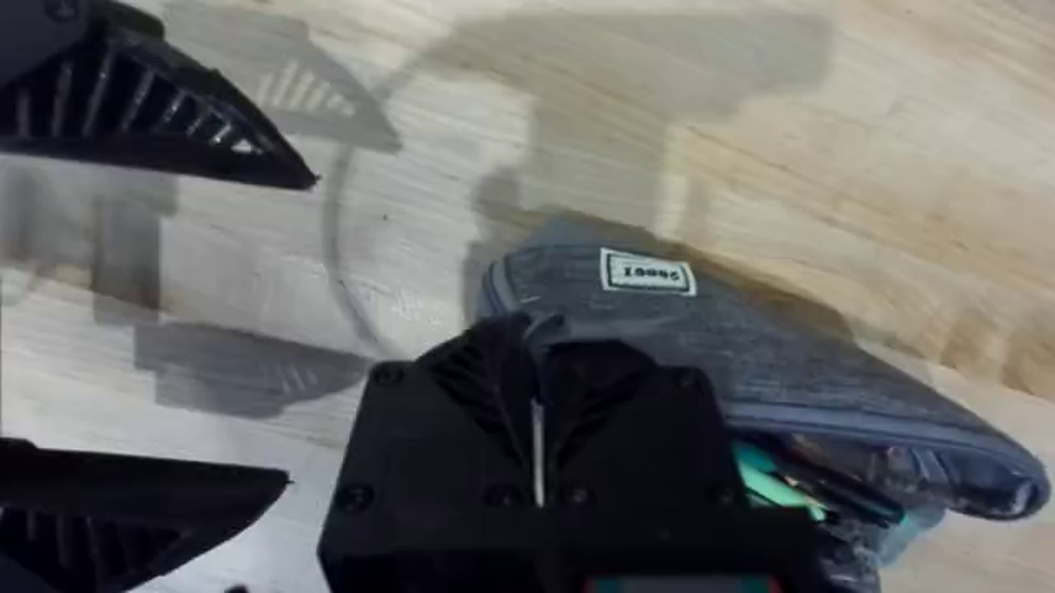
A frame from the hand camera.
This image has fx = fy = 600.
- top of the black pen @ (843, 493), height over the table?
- ~4.4 cm
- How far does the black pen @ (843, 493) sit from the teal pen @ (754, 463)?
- ~4.2 cm
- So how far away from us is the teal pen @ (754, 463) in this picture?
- ~26.6 cm
